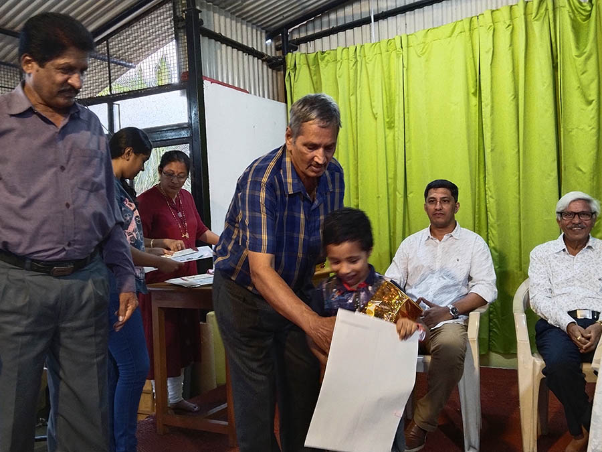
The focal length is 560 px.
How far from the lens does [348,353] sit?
4.30ft

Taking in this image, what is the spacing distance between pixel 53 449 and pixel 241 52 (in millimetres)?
3447

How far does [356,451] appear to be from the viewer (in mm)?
1378

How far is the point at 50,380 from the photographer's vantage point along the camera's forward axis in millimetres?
1584

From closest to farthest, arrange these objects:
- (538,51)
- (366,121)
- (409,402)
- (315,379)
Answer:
1. (315,379)
2. (409,402)
3. (538,51)
4. (366,121)

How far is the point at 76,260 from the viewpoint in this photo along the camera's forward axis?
1532 millimetres

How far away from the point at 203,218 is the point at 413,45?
190cm

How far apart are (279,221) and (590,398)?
2397 mm

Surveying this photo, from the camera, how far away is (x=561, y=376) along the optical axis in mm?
2370

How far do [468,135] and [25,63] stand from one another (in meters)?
2.95

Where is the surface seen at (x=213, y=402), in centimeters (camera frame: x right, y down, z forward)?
(-53, 107, 340)

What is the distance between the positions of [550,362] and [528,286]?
61cm

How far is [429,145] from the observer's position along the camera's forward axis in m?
3.92

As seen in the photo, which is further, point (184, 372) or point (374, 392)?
point (184, 372)

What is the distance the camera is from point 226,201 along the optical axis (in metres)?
4.22

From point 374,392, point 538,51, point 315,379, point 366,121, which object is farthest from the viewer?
point 366,121

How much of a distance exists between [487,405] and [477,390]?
669mm

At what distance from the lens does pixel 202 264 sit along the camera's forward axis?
154 inches

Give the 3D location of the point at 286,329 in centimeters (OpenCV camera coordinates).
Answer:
(-4, 29, 161)

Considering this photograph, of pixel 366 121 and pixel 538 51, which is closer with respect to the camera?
pixel 538 51

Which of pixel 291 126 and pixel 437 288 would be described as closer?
pixel 291 126

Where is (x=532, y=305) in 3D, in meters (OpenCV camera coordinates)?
(1.15, 0.39, 2.80)

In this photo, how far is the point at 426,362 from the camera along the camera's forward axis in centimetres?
261
